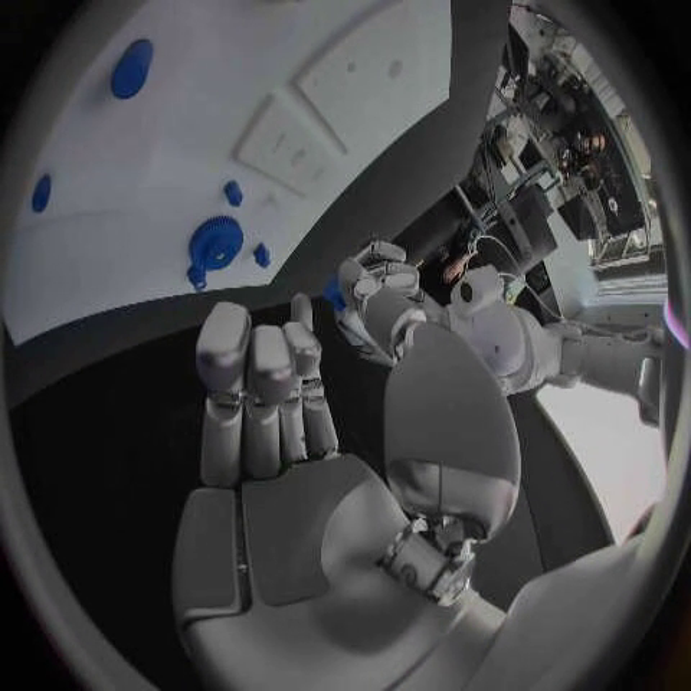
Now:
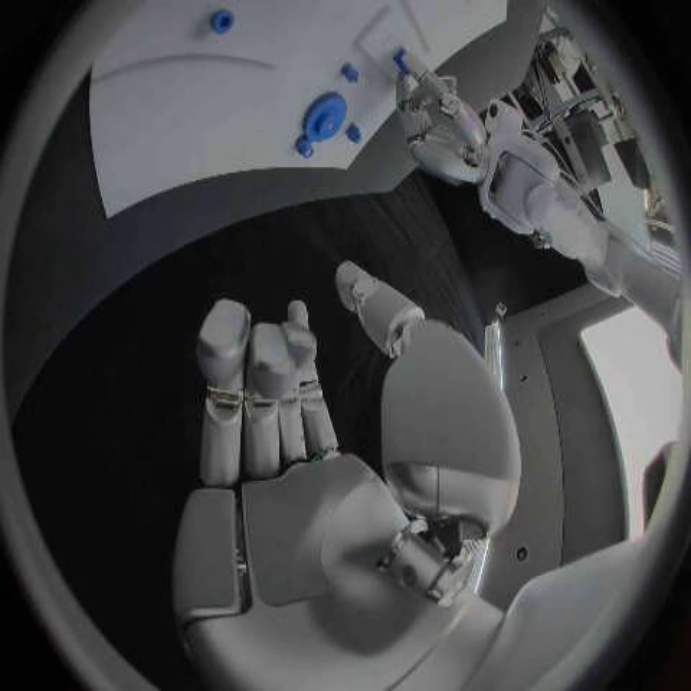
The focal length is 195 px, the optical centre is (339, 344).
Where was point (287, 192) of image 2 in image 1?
[198, 312]
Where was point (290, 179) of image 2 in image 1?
[197, 301]
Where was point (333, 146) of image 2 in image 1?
[242, 267]
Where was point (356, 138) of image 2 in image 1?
[262, 261]
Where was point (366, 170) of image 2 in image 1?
[297, 280]
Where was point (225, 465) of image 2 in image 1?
moved
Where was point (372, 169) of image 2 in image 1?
[304, 278]
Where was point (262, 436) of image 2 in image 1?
moved
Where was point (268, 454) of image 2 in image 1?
moved
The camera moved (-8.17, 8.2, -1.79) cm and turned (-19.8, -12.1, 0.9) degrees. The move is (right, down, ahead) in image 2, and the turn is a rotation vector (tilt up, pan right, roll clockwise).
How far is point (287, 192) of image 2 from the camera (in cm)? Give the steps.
In image 1: (198, 312)
Lens distortion: too large to triangulate
Depth by eye: about 29.9 cm
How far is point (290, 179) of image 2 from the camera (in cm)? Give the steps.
In image 1: (197, 301)
Lens distortion: too large to triangulate
Depth by eye: about 27.0 cm
